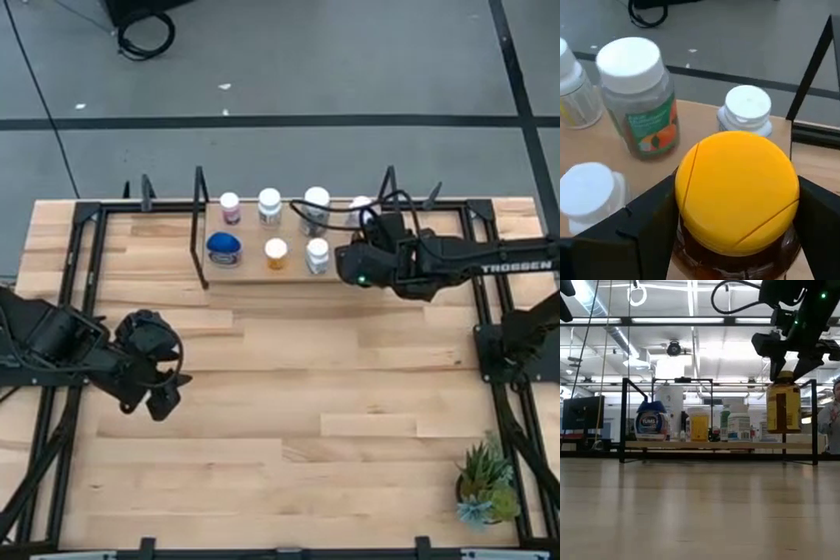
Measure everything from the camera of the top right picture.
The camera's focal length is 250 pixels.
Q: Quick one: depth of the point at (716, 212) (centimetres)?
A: 8.7
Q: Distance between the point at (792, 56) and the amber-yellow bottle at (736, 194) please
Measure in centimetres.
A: 187.5
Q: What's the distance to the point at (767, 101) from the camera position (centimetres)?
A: 21.3
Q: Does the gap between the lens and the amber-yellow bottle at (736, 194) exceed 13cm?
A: no
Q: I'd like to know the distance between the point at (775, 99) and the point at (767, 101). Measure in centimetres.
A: 138.1
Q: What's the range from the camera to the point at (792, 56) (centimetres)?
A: 174.5
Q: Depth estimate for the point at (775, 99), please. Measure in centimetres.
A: 151.7
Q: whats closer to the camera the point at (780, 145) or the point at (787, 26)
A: point at (780, 145)
